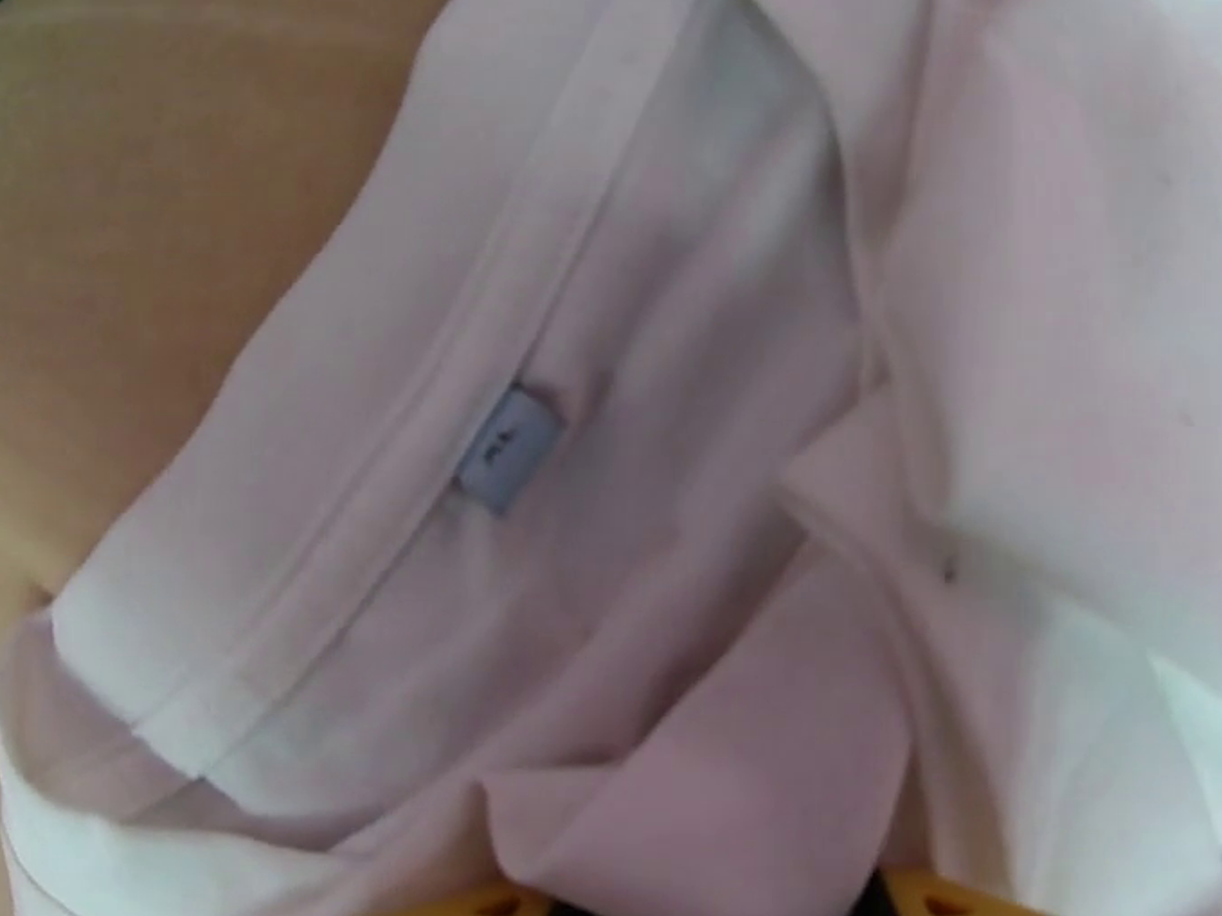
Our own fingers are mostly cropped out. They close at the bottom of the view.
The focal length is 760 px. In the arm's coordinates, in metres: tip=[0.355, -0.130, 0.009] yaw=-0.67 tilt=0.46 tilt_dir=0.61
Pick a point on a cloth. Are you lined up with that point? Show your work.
Cloth: at (958, 314)
Going straight down, the gripper lands at: (728, 899)
Offset right in the picture ≈ 0.028 m
Offset up in the picture ≈ 0.074 m
Picture right, in the arm's axes = (cos(yaw), sin(yaw)) = (cos(-0.67), sin(-0.67)) = (0.784, -0.621)
Picture up, in the arm's axes = (-sin(yaw), cos(yaw)) = (0.621, 0.784)
Move = offset right × picture right + offset up × picture up = 0.028 × (0.784, -0.621) + 0.074 × (0.621, 0.784) = (0.068, 0.041) m
Goal = tip + move = (0.355, -0.130) + (0.068, 0.041) = (0.423, -0.089) m
Distance to move = √(0.068² + 0.041²) = 0.079 m
Lined up (within 0.02 m)? 0.079 ≥ 0.02, so no
